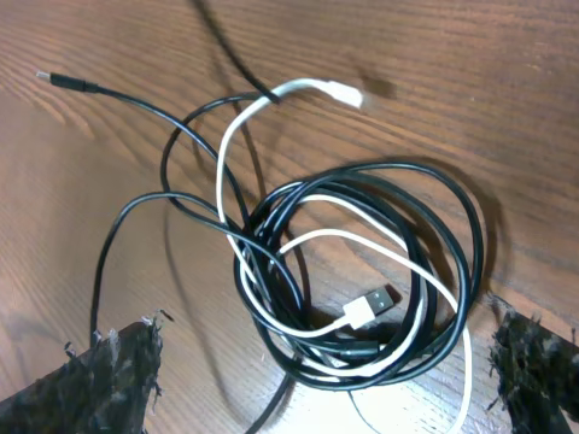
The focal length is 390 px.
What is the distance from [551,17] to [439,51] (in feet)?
0.183

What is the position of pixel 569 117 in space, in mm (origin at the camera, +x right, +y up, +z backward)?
(135, 48, -177)

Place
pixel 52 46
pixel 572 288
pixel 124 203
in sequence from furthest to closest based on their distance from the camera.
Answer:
pixel 52 46
pixel 124 203
pixel 572 288

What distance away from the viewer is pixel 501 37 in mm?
199

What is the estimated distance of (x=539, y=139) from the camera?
0.601 feet

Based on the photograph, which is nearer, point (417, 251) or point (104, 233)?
point (417, 251)

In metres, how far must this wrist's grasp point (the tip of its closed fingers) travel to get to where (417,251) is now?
0.125

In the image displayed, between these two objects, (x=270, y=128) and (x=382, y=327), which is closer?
(x=382, y=327)

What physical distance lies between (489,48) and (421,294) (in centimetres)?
13.6

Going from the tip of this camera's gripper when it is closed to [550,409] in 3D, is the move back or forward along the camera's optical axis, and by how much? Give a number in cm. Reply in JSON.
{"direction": "back", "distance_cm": 3.5}

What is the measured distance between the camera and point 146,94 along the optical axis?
13.93 inches

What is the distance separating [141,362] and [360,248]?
0.517ft

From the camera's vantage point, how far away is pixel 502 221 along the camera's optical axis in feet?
0.617

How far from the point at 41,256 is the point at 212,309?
0.238 meters

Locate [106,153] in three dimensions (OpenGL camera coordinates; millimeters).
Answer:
(-169, 59, -375)

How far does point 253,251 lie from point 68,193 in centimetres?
25.2

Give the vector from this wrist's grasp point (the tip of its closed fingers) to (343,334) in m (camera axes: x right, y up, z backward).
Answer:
(0.025, -0.034, -0.130)

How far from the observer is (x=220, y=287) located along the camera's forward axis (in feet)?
0.921

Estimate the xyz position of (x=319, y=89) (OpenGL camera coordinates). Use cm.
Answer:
(2.0, 8.4, -25.6)

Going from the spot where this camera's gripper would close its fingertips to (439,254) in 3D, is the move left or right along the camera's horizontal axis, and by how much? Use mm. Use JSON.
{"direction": "right", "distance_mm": 73}

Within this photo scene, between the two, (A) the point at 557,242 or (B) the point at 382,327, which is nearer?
(A) the point at 557,242

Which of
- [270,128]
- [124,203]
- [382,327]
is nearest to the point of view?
[382,327]

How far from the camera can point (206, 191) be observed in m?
0.299

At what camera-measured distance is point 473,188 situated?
197 mm

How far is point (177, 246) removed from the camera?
0.308 metres

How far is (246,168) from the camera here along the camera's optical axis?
281 mm

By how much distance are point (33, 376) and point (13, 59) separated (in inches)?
14.95
